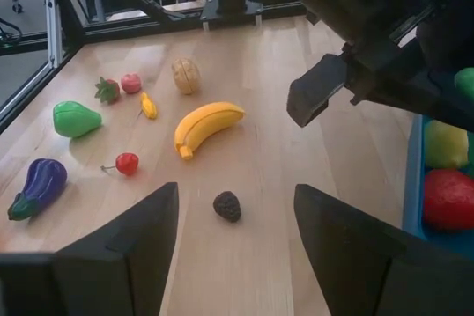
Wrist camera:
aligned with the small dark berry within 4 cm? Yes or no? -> no
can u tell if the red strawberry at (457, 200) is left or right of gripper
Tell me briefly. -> Right!
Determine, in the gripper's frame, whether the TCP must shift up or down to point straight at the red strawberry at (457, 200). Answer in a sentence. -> The gripper should go down.
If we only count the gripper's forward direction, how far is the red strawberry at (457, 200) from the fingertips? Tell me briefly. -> Around 8.1 cm forward.
